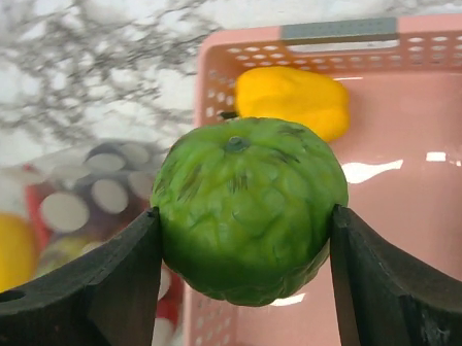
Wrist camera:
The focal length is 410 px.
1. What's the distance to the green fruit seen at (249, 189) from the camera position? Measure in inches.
About 5 in
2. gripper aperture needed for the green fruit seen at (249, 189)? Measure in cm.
About 6 cm
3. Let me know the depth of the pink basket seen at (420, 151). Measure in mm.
About 328 mm
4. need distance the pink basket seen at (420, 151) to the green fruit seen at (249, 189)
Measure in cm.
About 24 cm
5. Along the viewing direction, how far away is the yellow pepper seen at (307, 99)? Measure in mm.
About 303 mm
